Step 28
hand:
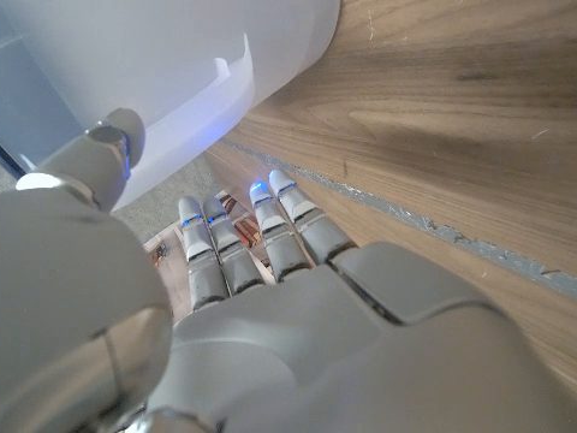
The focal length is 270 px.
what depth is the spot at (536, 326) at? The depth of the spot at (536, 326) is 26.1 centimeters.
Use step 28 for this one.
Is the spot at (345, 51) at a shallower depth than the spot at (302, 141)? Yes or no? yes
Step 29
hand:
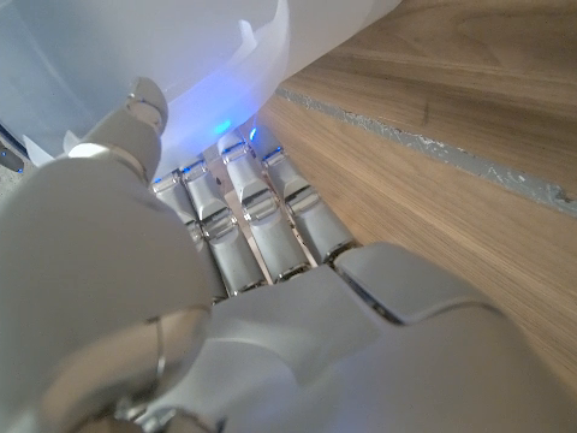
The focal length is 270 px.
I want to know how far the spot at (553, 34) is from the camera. The scene depth at the spot at (553, 34) is 18.2 centimeters.
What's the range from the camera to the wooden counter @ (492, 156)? Looking through the camera, the wooden counter @ (492, 156) is about 24.9 centimeters away.
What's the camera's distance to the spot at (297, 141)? The estimated depth of the spot at (297, 141) from the camera is 56.6 centimeters.
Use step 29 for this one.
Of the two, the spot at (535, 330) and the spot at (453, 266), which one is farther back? Of the spot at (535, 330) and the spot at (453, 266), the more remote from the camera is the spot at (453, 266).
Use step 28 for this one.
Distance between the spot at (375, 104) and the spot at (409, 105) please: The spot at (375, 104) and the spot at (409, 105) are 3.3 centimeters apart.
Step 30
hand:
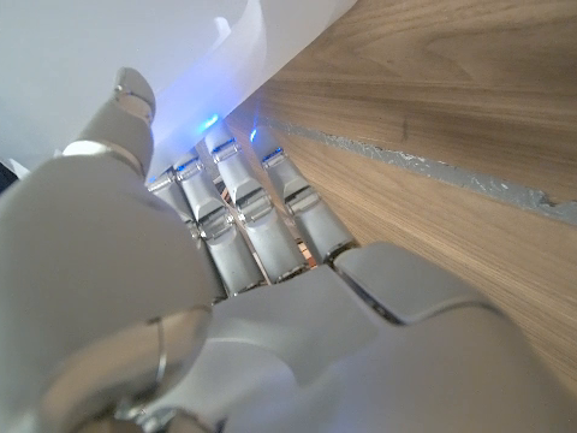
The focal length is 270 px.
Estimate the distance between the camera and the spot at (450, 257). The spot at (450, 257) is at a depth of 34.0 centimeters.
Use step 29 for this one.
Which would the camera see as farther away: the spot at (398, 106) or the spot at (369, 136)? Depth comparison of the spot at (398, 106) and the spot at (369, 136): the farther is the spot at (369, 136).
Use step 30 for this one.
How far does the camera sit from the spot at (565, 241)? The spot at (565, 241) has a depth from the camera of 23.7 centimeters.
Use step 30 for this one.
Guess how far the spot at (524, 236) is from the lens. The range from the camera to the spot at (524, 236) is 25.8 centimeters.
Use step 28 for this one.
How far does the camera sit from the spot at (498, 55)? The camera sees the spot at (498, 55) at a depth of 18.2 centimeters.
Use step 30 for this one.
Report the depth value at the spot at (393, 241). The camera is separated from the spot at (393, 241) by 40.6 centimeters.
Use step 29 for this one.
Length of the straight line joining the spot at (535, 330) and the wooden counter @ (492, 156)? distance from the spot at (535, 330) to the wooden counter @ (492, 156) is roughly 17.8 centimeters
